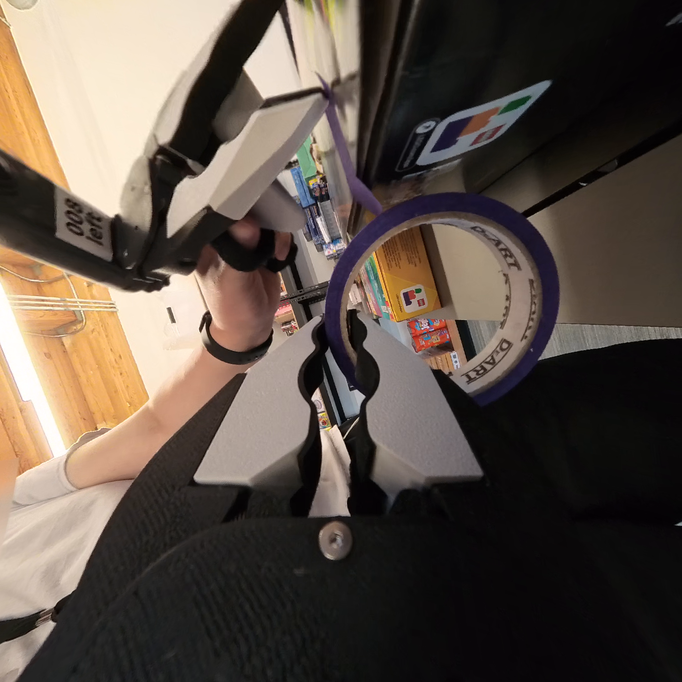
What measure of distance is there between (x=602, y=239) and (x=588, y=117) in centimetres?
4.8

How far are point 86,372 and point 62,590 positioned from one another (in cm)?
334.0

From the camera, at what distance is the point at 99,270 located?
17.8 centimetres

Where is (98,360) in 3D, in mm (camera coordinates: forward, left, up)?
(2739, 2324, -182)

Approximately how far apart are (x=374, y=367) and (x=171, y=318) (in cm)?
249.1

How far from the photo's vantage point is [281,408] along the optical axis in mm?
82

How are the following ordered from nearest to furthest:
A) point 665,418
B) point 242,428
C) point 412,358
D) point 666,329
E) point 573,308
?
point 242,428
point 412,358
point 573,308
point 665,418
point 666,329

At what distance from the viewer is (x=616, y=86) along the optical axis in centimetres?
9.1

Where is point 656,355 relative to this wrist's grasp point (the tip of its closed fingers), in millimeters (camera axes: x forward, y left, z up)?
(145, -331, -28)

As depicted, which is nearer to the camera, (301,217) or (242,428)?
(242,428)

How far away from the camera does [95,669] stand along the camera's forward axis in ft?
0.123

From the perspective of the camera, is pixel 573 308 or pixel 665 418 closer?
pixel 573 308

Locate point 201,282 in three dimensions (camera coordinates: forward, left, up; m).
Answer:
(0.206, 0.100, 0.042)

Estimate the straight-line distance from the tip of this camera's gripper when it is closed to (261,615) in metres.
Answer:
0.124

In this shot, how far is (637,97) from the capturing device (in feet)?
0.310

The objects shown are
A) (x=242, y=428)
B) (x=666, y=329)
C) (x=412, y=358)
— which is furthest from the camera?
(x=666, y=329)

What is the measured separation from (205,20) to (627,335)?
384.9 centimetres

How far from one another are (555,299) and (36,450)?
3.361 metres

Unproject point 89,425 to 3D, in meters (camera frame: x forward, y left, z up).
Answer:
(2.731, 2.402, -0.802)

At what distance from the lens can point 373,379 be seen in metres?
0.096

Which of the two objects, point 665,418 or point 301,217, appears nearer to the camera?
point 301,217

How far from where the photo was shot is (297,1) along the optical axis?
123 millimetres

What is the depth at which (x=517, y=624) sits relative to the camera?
41 mm

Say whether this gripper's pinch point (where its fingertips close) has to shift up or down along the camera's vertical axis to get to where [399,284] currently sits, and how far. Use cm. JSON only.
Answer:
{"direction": "up", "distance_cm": 5.6}

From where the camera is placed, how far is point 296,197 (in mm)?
2450

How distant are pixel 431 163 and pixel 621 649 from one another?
124mm

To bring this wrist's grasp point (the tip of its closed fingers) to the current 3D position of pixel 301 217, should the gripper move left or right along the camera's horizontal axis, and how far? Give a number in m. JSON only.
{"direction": "left", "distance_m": 0.021}
